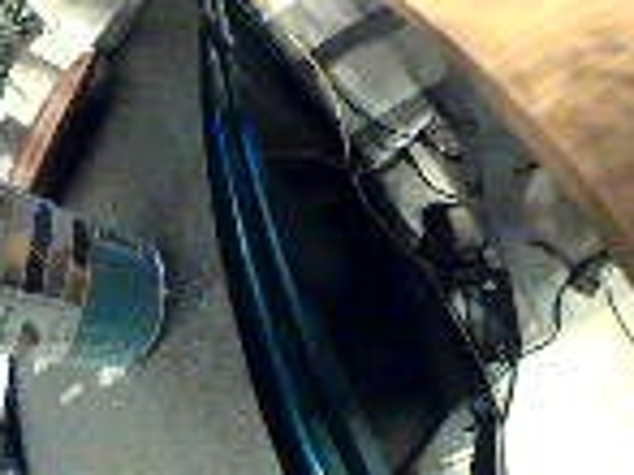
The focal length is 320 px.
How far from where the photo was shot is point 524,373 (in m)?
0.675

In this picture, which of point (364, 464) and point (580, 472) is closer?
point (364, 464)

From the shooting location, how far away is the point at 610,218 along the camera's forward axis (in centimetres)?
8.3

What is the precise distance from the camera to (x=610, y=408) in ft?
1.746

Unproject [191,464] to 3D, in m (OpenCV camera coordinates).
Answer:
(-0.058, 0.097, 0.122)

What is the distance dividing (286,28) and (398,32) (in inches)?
11.69

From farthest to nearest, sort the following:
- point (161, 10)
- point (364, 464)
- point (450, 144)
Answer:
point (450, 144), point (161, 10), point (364, 464)

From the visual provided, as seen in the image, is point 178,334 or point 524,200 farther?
point 524,200

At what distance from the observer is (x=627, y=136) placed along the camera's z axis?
0.268 ft

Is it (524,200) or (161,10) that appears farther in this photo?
(524,200)

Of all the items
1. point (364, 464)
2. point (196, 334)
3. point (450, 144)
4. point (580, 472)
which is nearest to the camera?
point (364, 464)

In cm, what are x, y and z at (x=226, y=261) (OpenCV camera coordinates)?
(-4.2, 1.1, 15.2)

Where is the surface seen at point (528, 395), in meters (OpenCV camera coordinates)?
(0.511, 0.407, 0.654)

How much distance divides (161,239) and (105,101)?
0.271 m

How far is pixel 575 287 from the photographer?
62.6cm

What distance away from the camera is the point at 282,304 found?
0.152m

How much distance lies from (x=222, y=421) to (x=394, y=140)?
0.944 meters

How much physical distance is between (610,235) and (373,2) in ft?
2.439

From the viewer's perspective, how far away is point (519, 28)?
117 millimetres

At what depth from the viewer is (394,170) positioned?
98.9 cm

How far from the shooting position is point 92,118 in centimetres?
33.2

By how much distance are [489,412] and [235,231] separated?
29.91 inches

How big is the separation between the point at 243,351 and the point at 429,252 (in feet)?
2.557
